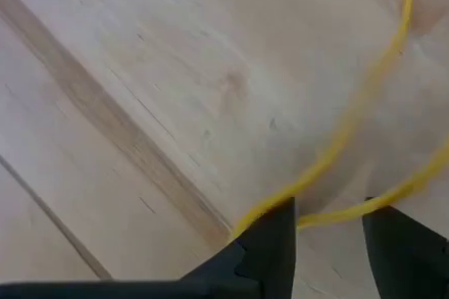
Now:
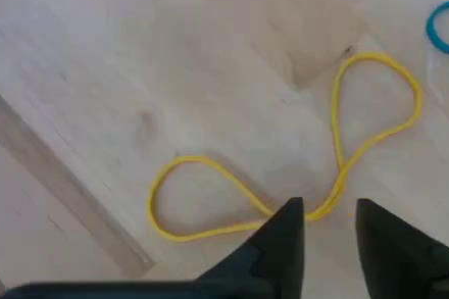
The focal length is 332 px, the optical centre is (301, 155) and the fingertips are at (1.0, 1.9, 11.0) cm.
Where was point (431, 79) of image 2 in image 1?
out of view
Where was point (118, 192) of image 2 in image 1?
[210, 167]
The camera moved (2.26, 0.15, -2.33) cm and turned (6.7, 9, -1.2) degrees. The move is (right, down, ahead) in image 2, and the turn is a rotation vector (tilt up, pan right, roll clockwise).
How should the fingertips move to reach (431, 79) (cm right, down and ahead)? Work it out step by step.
Match in image 1: out of view, so can't triangulate
Depth by eye: about 14.8 cm
Right of the camera = (x - centre x) * depth / focal length = (431 - 301) * 14.8 / 332 = 5.8 cm
Down from the camera = (y - centre y) * depth / focal length = (79 - 155) * 14.8 / 332 = -3.4 cm
Offset = (right, down, depth) - fingertips = (5.8, -3.4, 14.8) - (1.0, 1.9, 11.0) = (4.8, -5.3, 3.8) cm
Between the fingers? no
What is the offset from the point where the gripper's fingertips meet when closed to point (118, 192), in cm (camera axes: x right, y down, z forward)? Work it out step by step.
Match in image 1: (210, 167)
Lens distortion: small
Corrected for the turn = (210, 167) rotated by (-6.7, -9, 1.2) degrees = (149, 206)
Shift in x = 149 - 118 = 31 px
Pixels from centre = 149 - 301 = -152 px
Depth = (focal length * move right - pixels from centre * move ahead) / shift = (332 * 2.26 - (-152) * (-2.33)) / 31 = (750.32 - 354.16) / 31 = 396.16 / 31 = 12.8 cm
Right of the camera = (x - centre x) * depth / focal length = (118 - 301) * 12.8 / 332 = -7.1 cm
Down from the camera = (y - centre y) * depth / focal length = (192 - 155) * 12.8 / 332 = 1.4 cm
Offset = (right, down, depth) - fingertips = (-7.1, 1.4, 12.8) - (1.0, 1.9, 11.0) = (-8.1, -0.5, 1.8) cm
Between the fingers? no
